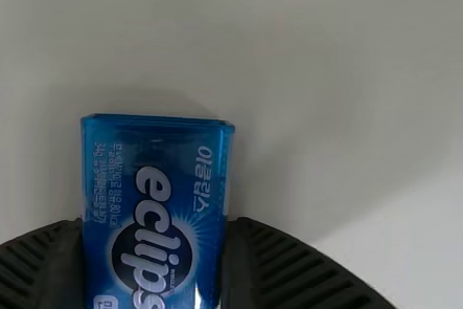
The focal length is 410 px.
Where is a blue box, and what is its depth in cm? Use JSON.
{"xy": [154, 170], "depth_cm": 10.0}
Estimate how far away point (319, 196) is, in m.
0.128
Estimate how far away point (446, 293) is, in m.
0.137
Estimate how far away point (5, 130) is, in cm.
12.2
